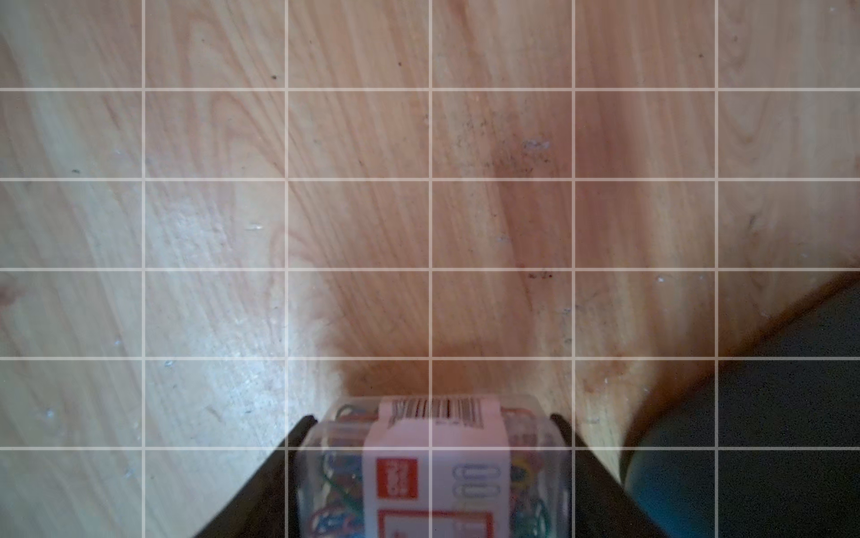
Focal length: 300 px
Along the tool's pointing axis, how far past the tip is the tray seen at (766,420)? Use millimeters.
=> 21 mm
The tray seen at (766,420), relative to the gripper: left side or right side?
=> right
